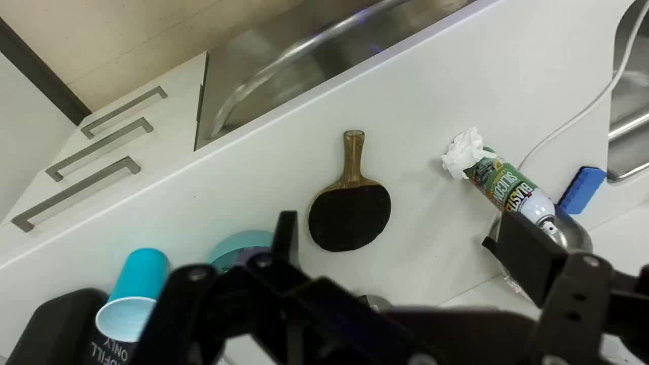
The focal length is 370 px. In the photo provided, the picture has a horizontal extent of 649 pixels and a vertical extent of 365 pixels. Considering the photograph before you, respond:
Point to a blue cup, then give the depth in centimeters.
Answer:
[142,274], 51.7 centimeters

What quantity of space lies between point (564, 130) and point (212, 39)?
103.1 cm

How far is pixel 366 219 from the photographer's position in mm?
629

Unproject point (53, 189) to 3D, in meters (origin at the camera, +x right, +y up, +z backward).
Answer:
(-0.480, -0.011, -0.657)

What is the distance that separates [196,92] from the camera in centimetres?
74.0

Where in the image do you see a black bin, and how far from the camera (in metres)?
(66, 325), 0.518 metres

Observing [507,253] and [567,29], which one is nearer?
[507,253]

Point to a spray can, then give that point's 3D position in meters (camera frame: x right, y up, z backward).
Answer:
(507, 184), at (0.263, -0.002, -0.538)

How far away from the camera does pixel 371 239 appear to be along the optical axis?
2.161 ft

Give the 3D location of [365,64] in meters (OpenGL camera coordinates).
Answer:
(0.053, 0.159, -0.497)

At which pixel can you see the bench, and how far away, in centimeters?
(253,172), 53.9 centimeters

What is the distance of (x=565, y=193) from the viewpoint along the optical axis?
73.0 centimetres

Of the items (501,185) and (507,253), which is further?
(501,185)

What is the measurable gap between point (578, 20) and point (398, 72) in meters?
0.267

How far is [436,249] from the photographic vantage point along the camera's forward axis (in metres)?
0.736

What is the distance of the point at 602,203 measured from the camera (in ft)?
2.578

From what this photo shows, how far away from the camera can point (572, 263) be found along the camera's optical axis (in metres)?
0.115

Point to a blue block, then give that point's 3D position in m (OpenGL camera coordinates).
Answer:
(582,189), at (0.487, -0.012, -0.705)

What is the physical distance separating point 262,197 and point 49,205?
0.335 m

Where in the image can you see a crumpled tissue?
(463, 152)

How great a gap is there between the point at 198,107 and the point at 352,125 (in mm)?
306

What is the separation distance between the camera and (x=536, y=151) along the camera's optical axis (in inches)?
25.51

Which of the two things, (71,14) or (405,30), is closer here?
(405,30)
